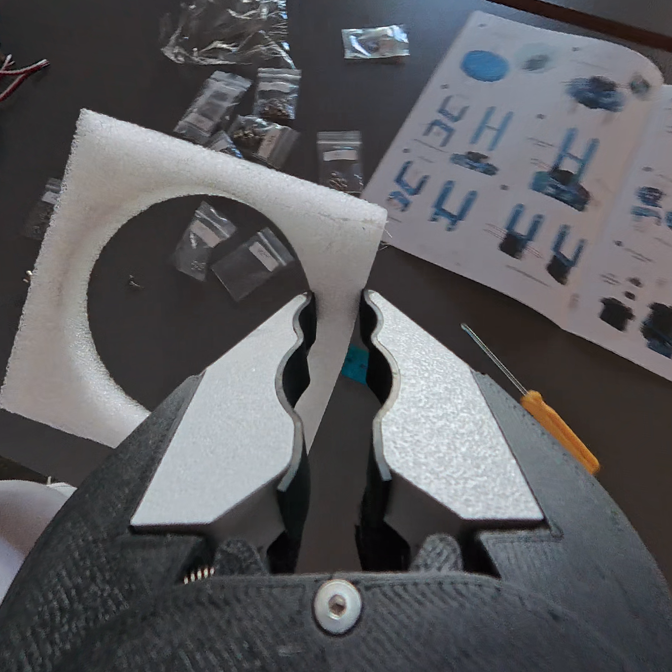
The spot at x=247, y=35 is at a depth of 40cm.
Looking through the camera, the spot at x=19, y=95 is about 39cm away.
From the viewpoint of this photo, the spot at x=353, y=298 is 14cm away.
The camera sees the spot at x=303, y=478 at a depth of 8cm.
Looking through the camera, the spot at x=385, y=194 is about 36cm away.
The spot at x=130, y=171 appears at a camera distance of 15cm.
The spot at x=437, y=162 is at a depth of 36cm.
